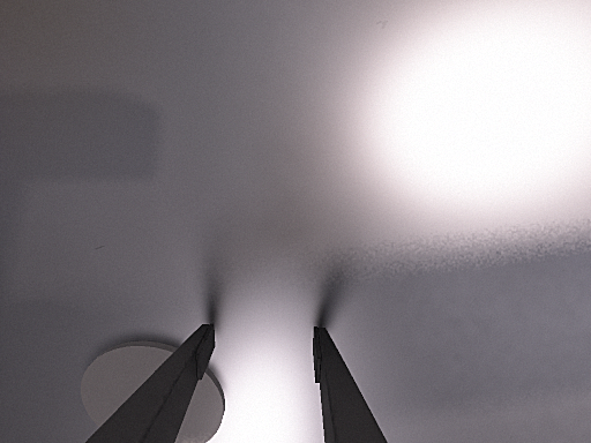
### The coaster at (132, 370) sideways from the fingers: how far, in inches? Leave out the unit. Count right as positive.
-3.1

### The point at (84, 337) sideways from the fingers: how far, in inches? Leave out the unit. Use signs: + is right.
-4.1

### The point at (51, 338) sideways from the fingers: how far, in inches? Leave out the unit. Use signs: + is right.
-4.9

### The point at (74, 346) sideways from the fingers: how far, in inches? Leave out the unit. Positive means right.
-4.4

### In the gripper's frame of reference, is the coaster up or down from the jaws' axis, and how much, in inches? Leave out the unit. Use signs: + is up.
-1.0

